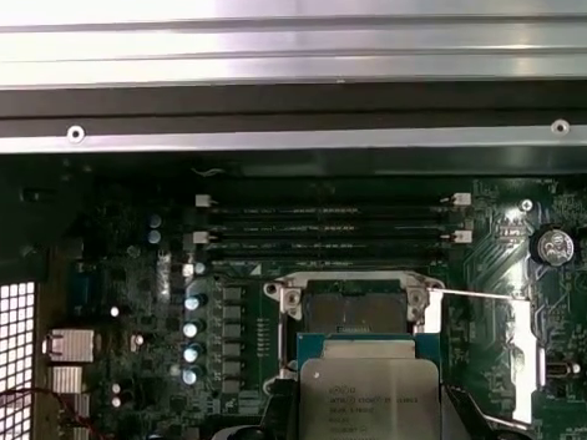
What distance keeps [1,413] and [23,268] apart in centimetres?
6.7

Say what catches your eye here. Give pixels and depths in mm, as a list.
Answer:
- cpu (369,418): 152 mm

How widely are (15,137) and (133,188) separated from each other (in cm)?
15.3

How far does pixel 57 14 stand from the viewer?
33.5 cm

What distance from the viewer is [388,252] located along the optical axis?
280 mm

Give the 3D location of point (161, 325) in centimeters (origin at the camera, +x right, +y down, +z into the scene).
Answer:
(-7.6, 6.1, 29.6)

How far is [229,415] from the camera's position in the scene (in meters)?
0.288

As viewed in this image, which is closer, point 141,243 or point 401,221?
point 401,221

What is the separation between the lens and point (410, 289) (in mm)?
273

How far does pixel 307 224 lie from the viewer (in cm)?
28.6

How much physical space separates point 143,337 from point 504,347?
0.206 m

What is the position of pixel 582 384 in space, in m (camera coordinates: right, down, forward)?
(0.162, 0.092, 0.266)

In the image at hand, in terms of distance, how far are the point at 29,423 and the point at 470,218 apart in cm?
25.7

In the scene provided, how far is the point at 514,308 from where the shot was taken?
0.229m

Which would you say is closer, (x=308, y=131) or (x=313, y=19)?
(x=308, y=131)

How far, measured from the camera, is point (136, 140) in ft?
0.473

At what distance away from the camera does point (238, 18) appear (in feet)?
1.043

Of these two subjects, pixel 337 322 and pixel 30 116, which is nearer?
pixel 30 116
